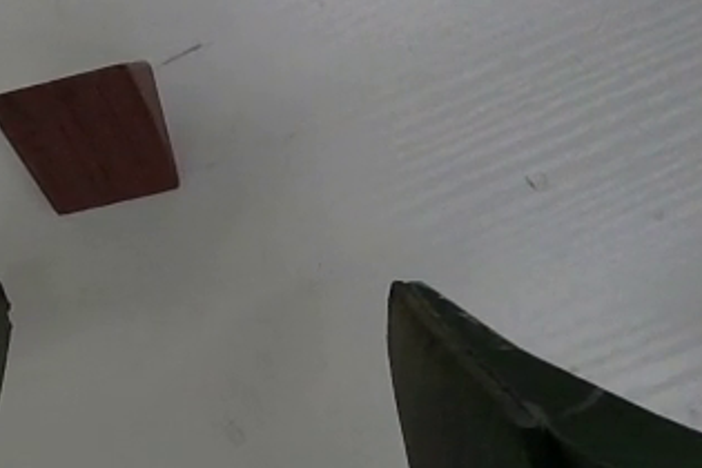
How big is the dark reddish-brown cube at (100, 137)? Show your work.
Real size ~ 3.1 cm
Opposite edges: (22, 157), (164, 122)
Size in pixels = sqrt((164 - 22)**2 + (157 - 122)**2) = 146 px
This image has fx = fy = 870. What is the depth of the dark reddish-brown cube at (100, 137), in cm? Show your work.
Distance = focal length * real size / size in pixels = 870 * 3.1 / 146 = 18.5 cm
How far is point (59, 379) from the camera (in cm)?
20.6
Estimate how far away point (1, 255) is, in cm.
20.1
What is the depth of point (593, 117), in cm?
18.7
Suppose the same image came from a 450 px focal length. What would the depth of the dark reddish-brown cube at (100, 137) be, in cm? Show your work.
Distance = focal length * real size / size in pixels = 450 * 3.1 / 146 = 9.6 cm
